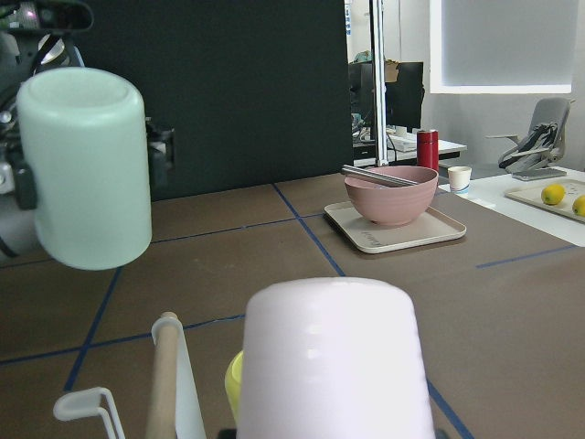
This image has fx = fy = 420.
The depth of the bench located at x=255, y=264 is 0.791 m.
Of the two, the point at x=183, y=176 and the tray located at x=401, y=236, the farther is the point at x=183, y=176.
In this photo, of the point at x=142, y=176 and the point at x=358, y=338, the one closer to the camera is the point at x=358, y=338.
